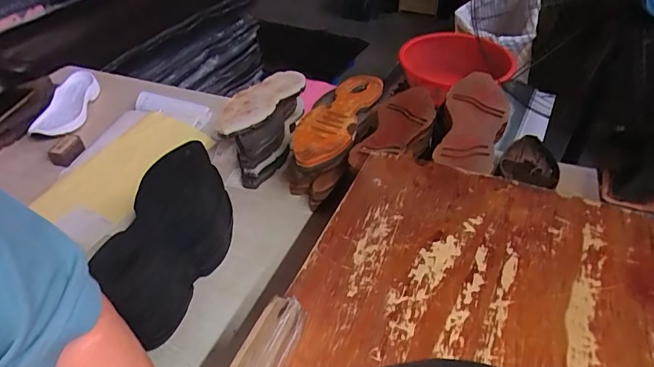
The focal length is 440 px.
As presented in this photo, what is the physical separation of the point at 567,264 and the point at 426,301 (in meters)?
0.162

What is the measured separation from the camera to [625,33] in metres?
0.961

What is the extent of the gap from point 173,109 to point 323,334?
0.833 metres

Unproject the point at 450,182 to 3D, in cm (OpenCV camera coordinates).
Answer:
(15.8, -0.1, 56.6)

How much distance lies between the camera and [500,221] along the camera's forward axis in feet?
1.686

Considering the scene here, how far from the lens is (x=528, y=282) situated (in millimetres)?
462

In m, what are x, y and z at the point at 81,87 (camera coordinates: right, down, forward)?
(-0.633, -0.248, 1.143)

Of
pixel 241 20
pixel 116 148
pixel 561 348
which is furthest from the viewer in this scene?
pixel 241 20

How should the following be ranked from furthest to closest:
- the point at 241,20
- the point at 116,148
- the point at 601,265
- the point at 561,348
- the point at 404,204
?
the point at 241,20 → the point at 116,148 → the point at 404,204 → the point at 601,265 → the point at 561,348

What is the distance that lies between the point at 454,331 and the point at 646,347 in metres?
0.170

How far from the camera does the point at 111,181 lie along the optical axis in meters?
1.022

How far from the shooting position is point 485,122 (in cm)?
77.0

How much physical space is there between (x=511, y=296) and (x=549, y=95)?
4.812ft

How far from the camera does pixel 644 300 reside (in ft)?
1.432

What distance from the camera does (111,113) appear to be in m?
1.236

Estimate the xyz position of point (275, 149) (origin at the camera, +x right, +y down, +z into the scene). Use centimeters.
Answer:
(-10.5, -6.9, 90.3)

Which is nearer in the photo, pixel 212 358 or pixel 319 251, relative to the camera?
pixel 319 251

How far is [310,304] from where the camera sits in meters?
0.463

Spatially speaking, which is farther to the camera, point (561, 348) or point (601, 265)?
point (601, 265)

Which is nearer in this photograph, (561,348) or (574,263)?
(561,348)

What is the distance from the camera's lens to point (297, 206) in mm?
852

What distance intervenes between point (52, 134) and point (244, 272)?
62.1 centimetres

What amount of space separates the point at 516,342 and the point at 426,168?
258 mm
